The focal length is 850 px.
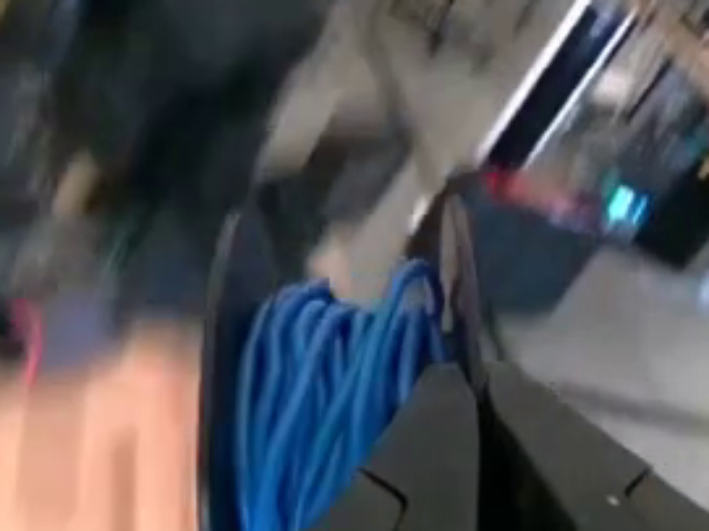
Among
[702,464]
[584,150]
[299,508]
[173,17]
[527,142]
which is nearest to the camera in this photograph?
[299,508]

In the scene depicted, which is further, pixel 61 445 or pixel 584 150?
pixel 584 150

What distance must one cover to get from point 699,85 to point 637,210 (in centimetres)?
55.6

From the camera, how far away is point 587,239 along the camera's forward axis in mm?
2514

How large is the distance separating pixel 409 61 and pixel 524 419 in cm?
408.2

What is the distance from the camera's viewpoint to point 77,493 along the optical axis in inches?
24.23

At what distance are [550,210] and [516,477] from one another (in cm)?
243.0

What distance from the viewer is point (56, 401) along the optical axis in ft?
2.19

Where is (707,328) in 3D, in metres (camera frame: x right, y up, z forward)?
(1.391, -0.246, 3.233)

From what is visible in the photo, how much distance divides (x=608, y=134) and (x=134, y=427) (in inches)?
139.34

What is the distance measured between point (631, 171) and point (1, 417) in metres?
3.27

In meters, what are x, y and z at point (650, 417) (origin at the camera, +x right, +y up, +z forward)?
(0.923, -0.472, 2.574)

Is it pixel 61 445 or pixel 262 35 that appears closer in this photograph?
pixel 262 35

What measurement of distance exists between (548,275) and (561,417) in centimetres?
257.2

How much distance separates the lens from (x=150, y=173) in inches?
13.02

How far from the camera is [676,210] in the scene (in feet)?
11.06

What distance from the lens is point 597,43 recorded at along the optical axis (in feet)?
8.81

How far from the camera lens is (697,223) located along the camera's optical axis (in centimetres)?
334.8

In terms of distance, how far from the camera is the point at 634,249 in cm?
348.6

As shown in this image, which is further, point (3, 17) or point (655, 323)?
point (655, 323)

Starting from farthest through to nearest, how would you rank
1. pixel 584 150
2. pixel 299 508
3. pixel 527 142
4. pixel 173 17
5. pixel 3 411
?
1. pixel 584 150
2. pixel 527 142
3. pixel 3 411
4. pixel 173 17
5. pixel 299 508

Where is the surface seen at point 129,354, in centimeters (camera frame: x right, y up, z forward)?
(-19.6, -7.8, 74.3)

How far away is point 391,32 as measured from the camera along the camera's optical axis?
13.923 feet
